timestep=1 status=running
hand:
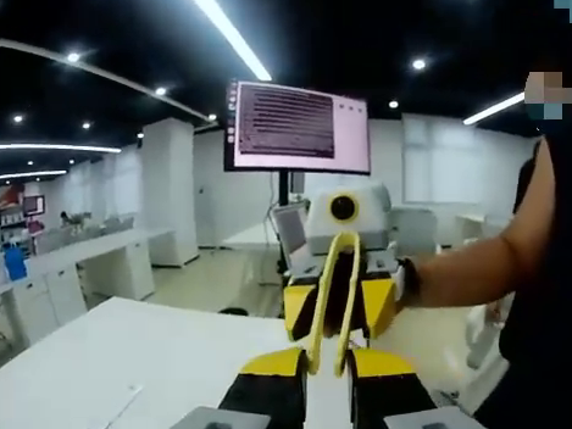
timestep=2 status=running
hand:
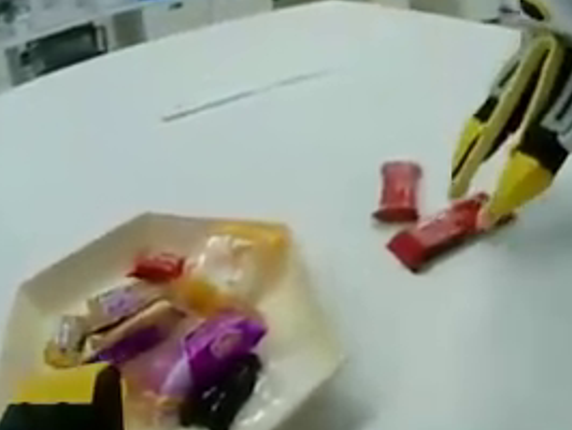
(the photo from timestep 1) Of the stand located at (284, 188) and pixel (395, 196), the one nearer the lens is the stand located at (284, 188).
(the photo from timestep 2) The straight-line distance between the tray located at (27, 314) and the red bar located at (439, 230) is 1.0 feet.
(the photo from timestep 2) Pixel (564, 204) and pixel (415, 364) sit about 0.7 feet from each other.
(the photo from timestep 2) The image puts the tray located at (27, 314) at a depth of 0.9 feet.
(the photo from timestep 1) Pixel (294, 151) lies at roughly 3.1 feet from the camera.
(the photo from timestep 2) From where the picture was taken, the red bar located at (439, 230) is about 1.0 feet away.
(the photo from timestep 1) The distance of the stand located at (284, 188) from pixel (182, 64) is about 9.3 feet.
